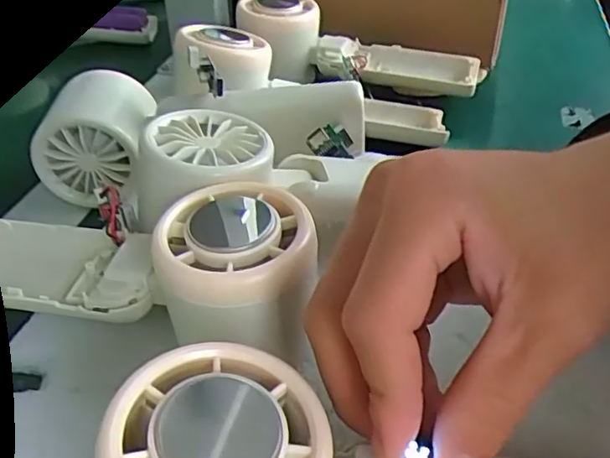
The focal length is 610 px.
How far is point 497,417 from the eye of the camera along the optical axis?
152mm

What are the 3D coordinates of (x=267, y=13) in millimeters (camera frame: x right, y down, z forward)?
(-24, -141, 398)

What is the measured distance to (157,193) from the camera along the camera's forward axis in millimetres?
240

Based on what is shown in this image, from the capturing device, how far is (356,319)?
0.149m

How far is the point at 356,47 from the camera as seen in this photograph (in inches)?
16.58

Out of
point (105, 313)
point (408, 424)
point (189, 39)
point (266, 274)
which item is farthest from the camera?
point (189, 39)

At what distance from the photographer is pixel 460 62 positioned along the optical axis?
41.7cm

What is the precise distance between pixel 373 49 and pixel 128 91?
0.616 feet

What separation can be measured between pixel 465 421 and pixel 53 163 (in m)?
0.238

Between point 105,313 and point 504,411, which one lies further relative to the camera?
point 105,313

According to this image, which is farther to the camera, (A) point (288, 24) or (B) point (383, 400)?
(A) point (288, 24)

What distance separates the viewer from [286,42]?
15.76 inches

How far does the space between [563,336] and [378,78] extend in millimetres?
279

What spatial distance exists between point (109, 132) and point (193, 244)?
4.74 inches

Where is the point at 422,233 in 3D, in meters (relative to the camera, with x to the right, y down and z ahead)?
(0.029, 0.001, 0.149)

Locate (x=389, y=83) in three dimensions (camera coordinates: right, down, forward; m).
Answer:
(0.056, -0.096, 0.400)

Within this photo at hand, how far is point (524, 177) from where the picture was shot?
15.8 centimetres

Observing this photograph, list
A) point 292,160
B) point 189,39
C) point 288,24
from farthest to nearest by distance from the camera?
point 288,24 > point 189,39 > point 292,160

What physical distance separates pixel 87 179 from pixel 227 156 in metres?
0.103

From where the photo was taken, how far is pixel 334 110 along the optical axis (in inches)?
11.99

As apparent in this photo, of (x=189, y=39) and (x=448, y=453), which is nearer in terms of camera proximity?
(x=448, y=453)

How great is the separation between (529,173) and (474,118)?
24.0 cm

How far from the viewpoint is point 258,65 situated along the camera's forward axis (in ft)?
1.122
